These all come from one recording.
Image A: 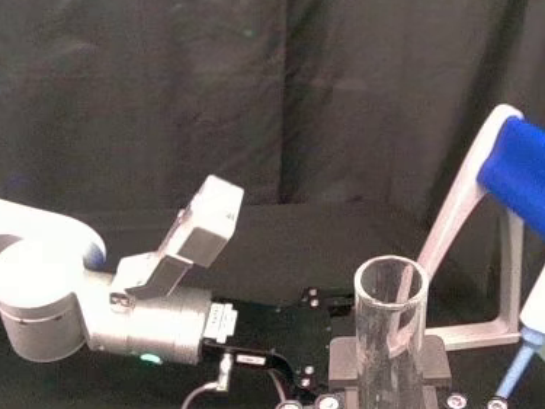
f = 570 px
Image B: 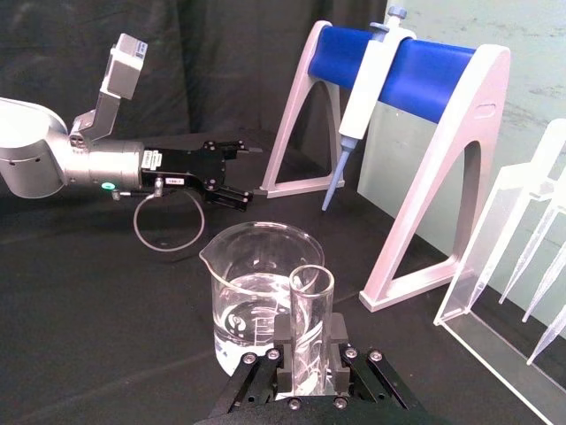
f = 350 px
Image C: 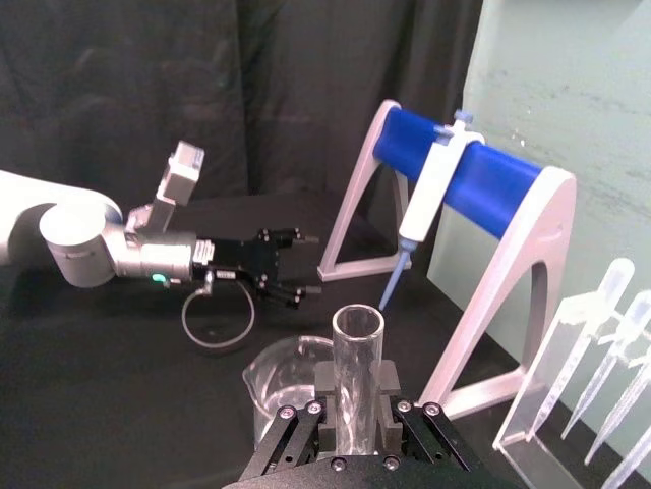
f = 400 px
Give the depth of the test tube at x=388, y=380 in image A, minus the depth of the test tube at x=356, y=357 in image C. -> 3 cm
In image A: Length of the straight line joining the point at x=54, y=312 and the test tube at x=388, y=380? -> 32 cm
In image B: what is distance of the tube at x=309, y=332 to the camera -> 14 cm
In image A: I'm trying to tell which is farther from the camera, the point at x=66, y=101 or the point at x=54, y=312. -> the point at x=66, y=101
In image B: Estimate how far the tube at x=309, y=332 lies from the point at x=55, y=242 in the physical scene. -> 44 cm
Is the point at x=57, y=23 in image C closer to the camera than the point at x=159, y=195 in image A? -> yes
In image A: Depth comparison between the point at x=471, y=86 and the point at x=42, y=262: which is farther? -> the point at x=471, y=86
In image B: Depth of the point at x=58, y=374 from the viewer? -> 30 cm
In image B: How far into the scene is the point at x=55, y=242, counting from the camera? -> 45 cm
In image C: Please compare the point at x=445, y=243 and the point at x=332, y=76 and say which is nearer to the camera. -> the point at x=332, y=76
